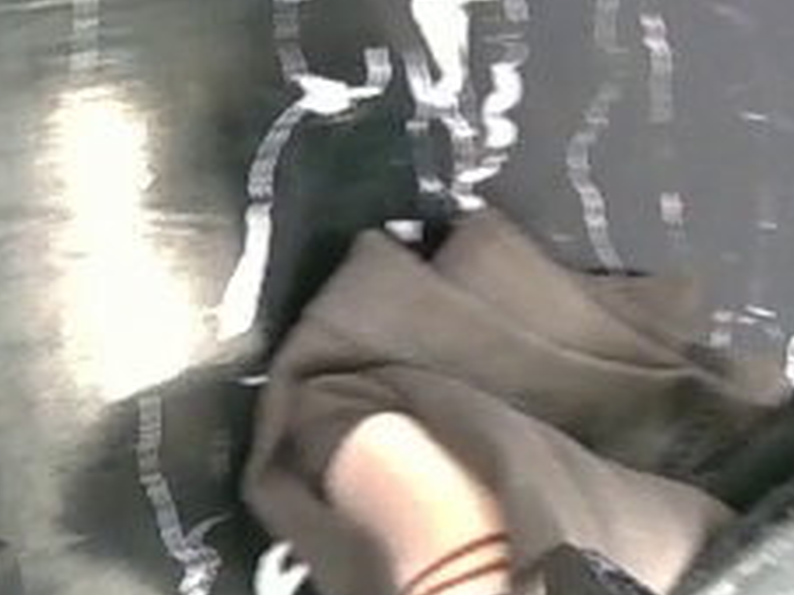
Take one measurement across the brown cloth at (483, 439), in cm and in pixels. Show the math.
True size ≈ 6.5 cm
Endpoints: (306, 315), (679, 576)
Size in pixels = √((679 - 306)² + (576 - 315)²) = 455 px
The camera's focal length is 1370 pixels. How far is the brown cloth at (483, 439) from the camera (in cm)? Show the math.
Depth = focal length × true size / size in pixels = 1370 × 6.5 / 455 = 19.6 cm
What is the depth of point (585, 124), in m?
0.240
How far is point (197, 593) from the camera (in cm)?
19.7
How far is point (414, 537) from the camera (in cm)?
18.4
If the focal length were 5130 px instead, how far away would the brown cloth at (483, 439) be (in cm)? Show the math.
Depth = focal length × true size / size in pixels = 5130 × 6.5 / 455 = 73.3 cm
